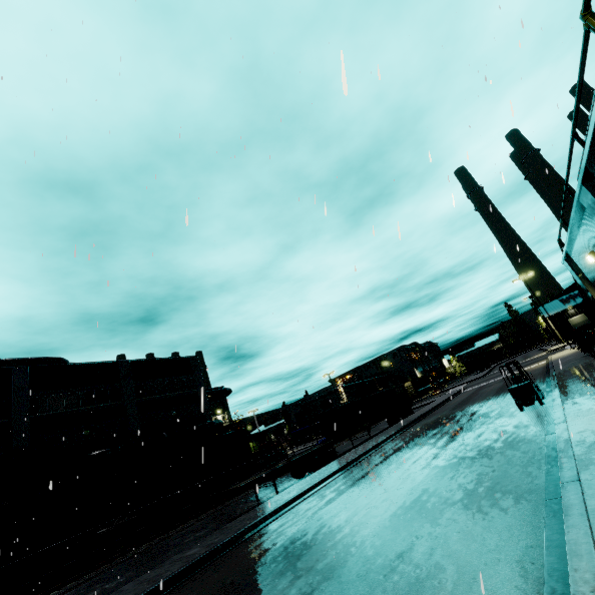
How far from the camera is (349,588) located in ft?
19.8

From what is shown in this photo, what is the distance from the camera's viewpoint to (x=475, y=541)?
5.86m

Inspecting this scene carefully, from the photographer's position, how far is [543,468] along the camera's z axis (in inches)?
307

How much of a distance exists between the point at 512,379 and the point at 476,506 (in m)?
11.1

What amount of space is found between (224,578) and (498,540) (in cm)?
763

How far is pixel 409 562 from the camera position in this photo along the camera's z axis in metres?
6.07

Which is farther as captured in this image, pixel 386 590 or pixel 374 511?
pixel 374 511

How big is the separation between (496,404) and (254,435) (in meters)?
27.8

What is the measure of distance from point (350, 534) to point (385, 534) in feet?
4.37

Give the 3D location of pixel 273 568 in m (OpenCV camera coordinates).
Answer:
(-0.59, 7.09, 8.51)

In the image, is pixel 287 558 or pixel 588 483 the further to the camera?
pixel 287 558

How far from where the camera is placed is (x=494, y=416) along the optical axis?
55.9 ft

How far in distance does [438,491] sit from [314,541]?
3.85 m

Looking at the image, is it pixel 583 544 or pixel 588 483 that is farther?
pixel 588 483

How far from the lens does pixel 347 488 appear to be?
14210 millimetres

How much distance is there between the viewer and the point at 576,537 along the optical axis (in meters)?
4.32

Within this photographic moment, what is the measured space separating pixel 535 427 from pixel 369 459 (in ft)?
33.7

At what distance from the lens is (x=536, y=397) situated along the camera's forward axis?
14.9m

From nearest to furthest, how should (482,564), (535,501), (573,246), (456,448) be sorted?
(482,564), (535,501), (573,246), (456,448)

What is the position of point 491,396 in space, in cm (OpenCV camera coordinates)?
(1607, 813, 2612)

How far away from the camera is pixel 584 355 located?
25.9 meters

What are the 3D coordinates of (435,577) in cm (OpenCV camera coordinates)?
(229, 462, 529)

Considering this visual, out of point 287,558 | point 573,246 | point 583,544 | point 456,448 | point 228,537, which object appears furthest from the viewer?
point 456,448
